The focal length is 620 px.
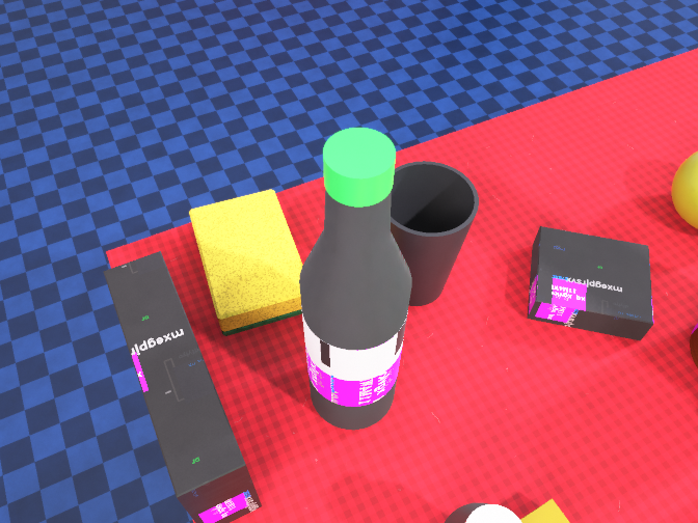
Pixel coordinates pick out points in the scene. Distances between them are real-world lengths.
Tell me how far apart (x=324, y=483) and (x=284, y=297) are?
0.434 ft

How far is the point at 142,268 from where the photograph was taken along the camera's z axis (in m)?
0.403

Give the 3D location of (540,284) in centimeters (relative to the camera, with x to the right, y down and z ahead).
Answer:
(14.3, 1.7, 46.5)

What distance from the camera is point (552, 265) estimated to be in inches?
18.75

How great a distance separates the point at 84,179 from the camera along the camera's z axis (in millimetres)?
1568

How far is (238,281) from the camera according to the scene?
463mm

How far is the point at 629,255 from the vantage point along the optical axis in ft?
1.582

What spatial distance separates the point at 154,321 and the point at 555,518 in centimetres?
26.8

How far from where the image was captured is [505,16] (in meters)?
2.005

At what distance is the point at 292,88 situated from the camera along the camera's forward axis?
178.2cm

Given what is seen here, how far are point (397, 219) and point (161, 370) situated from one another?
203 mm

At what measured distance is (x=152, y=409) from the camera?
0.346 metres

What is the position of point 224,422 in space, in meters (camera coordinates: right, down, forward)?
(-0.068, 0.088, 0.342)

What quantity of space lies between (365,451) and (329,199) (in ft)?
0.703

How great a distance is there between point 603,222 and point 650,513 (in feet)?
0.792

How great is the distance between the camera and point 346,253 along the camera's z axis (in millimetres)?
288

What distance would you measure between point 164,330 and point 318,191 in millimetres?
223

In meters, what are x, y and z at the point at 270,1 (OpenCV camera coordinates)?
(-0.257, -0.851, 2.041)
